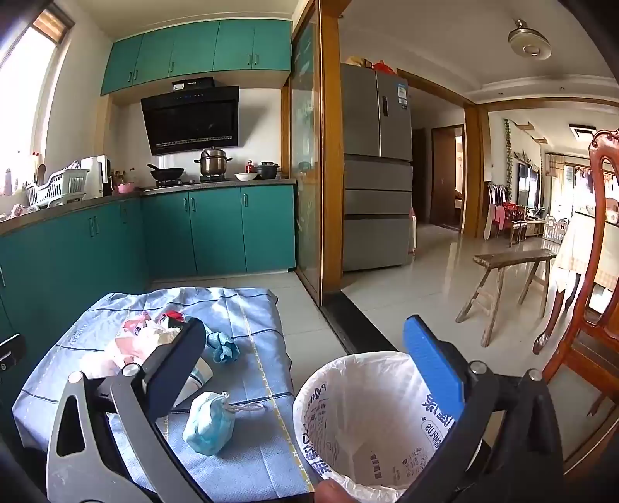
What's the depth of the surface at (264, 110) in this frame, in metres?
Roughly 2.102 metres.
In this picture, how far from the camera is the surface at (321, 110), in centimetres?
Roughly 120.0 centimetres from the viewpoint.
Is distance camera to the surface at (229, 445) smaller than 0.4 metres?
yes
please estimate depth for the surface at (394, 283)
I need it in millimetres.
Roughly 1838 millimetres from the viewpoint.
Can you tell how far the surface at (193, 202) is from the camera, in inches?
It's about 66.4 inches away.
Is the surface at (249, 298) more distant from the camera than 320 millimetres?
yes
